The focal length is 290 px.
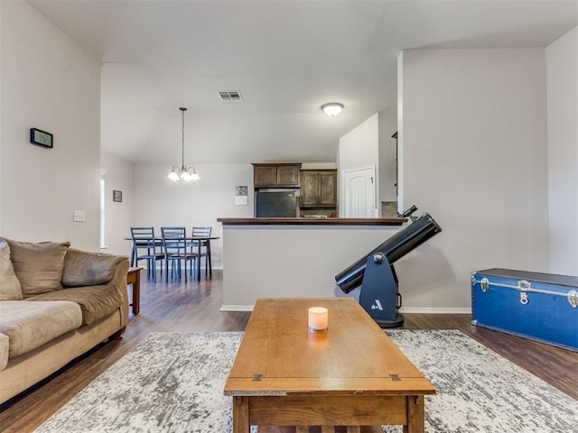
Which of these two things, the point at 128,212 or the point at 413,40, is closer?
the point at 413,40

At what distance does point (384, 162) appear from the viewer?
4934 millimetres

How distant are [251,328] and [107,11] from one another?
3.03 metres

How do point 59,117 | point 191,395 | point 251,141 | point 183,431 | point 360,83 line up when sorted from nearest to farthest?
1. point 183,431
2. point 191,395
3. point 59,117
4. point 360,83
5. point 251,141

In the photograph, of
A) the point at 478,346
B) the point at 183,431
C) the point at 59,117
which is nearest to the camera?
the point at 183,431

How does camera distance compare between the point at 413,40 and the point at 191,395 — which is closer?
the point at 191,395

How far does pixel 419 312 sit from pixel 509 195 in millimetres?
1637

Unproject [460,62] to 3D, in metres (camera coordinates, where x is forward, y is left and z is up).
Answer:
(3.21, -1.92, 1.73)

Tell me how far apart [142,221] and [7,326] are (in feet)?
18.0

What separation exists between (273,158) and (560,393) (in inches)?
225

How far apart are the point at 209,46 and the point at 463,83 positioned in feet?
9.30

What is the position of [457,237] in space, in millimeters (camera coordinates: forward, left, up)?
(3178, -1873, -236)

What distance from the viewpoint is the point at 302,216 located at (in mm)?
6395

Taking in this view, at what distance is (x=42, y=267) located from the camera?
2191mm

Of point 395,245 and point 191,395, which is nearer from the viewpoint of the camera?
point 191,395

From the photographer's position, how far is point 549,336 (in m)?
2.31

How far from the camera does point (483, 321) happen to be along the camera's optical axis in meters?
2.71

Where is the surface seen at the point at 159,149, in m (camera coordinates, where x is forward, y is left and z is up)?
(6.08, 2.76, 1.43)

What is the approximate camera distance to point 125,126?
5.02 metres

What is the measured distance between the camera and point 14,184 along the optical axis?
2344mm

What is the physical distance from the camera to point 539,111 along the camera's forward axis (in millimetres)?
3154

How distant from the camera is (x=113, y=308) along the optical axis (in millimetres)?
2270

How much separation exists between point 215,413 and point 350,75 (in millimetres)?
3798
